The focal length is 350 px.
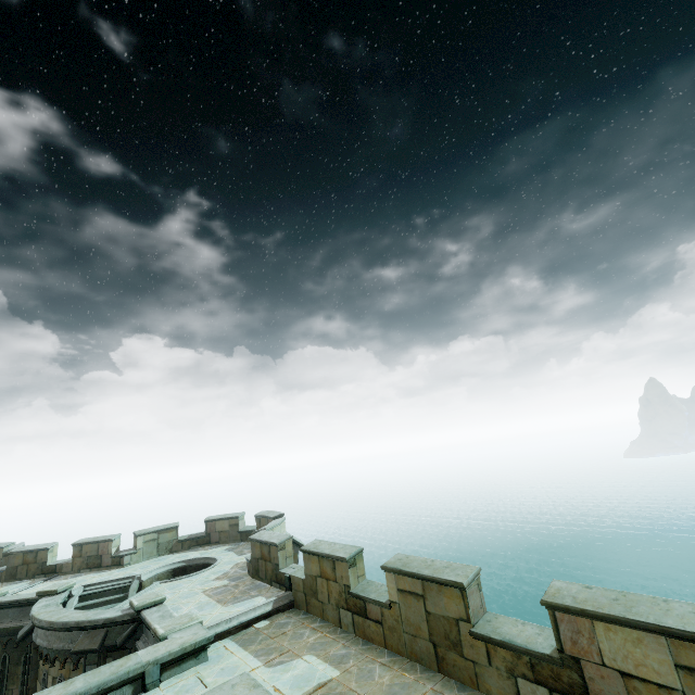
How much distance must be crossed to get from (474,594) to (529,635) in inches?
42.6

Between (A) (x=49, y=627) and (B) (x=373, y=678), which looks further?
(A) (x=49, y=627)

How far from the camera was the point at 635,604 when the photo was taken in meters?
5.09

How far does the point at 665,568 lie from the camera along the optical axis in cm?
6462

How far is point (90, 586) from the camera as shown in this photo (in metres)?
15.5

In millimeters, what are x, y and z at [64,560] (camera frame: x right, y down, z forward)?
(-15238, 11494, 18719)

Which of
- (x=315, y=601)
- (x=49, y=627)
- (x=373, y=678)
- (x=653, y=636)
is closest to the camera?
(x=653, y=636)

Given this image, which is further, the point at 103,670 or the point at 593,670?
the point at 103,670

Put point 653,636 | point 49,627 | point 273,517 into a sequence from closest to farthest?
point 653,636, point 49,627, point 273,517

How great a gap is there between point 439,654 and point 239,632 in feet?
20.1

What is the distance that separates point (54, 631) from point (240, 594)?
6.06m

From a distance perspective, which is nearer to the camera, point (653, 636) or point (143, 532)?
point (653, 636)

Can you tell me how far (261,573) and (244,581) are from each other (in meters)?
0.85

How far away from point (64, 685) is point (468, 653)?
8.56m

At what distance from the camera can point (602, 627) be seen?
514cm

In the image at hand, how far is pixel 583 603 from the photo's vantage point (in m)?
5.40

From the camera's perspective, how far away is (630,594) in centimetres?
531

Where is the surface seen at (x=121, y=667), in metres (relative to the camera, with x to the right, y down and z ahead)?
(-5.15, 7.27, 7.90)

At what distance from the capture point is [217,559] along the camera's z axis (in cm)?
1680

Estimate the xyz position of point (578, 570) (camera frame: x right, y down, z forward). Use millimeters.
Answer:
(46194, 44672, 69562)

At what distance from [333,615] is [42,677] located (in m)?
10.9

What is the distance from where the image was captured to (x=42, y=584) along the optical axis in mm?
16922

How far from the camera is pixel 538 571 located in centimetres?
7250
